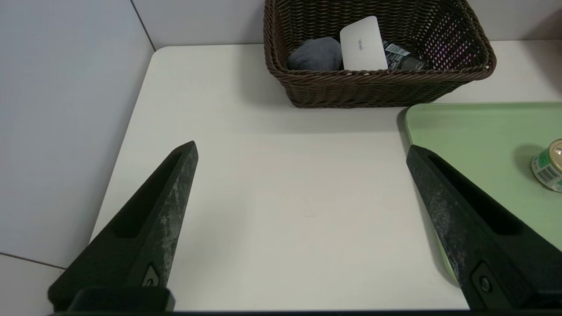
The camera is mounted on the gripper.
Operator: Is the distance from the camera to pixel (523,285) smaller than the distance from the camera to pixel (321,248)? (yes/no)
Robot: Yes.
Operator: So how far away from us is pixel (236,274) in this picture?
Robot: 0.326 meters.
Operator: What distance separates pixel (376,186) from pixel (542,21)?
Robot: 0.456 meters.
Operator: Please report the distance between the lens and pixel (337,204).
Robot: 0.368 meters.
